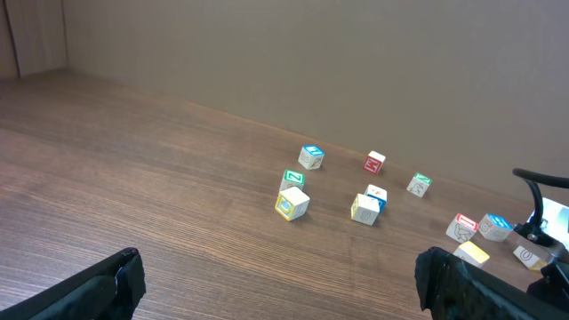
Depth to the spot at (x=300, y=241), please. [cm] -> roughly 35.0 cm
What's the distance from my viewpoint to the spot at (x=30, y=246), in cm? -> roughly 25.7 cm
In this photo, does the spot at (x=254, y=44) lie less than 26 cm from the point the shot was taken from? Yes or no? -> no
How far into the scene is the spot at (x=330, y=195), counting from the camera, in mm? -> roughly 455 mm
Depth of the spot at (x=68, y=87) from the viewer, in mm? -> roughly 540 mm
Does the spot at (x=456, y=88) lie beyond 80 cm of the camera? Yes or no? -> no
